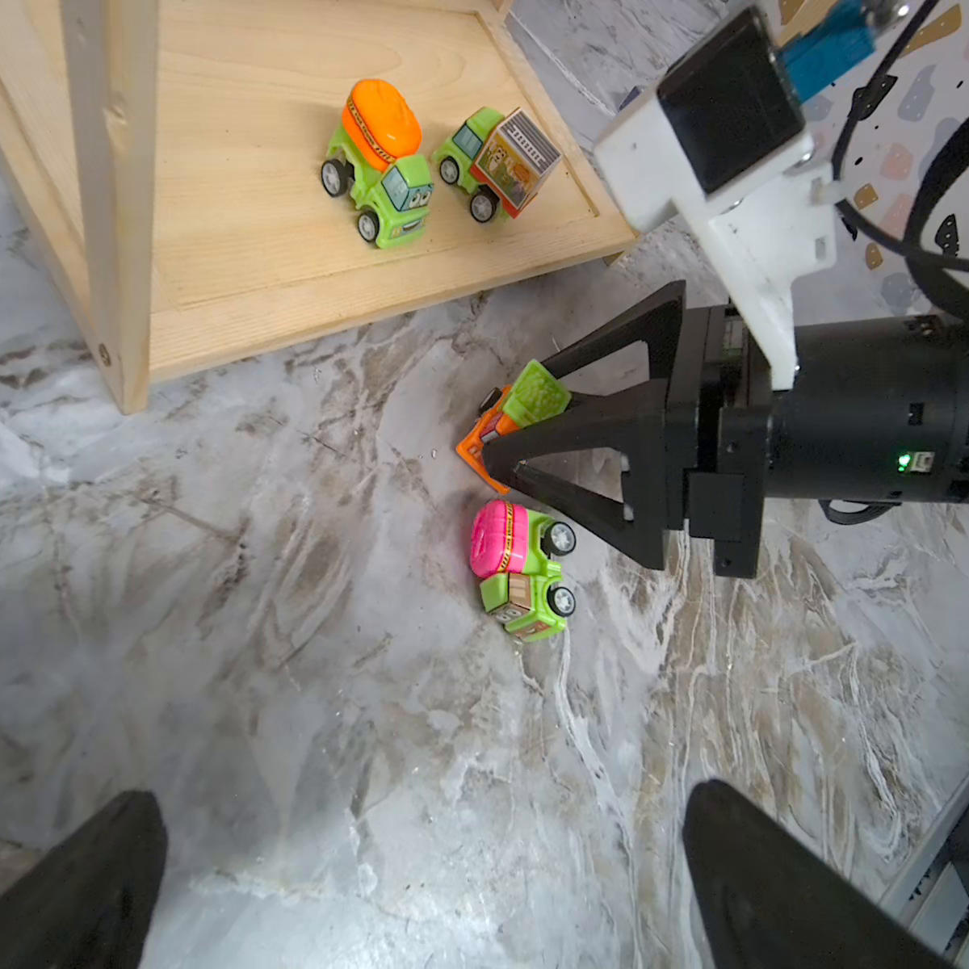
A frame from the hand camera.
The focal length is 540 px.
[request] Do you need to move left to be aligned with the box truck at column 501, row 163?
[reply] No
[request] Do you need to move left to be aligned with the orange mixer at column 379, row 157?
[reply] Yes
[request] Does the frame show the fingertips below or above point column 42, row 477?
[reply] Below
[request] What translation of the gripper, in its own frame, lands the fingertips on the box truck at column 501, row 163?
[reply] 3.6 cm right, 10.6 cm up, 22.7 cm forward
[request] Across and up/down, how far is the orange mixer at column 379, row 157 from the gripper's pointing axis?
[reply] 1.7 cm left, 10.5 cm up
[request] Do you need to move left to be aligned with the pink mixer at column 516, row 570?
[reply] No
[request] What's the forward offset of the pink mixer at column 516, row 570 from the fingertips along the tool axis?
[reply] 11.6 cm
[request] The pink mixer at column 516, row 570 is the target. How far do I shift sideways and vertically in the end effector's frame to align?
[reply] 3.7 cm right, 3.0 cm down
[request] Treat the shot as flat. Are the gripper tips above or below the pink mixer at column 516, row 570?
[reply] Below
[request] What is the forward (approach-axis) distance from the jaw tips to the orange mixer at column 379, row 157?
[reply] 18.6 cm
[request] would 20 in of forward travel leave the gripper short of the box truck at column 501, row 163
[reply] No
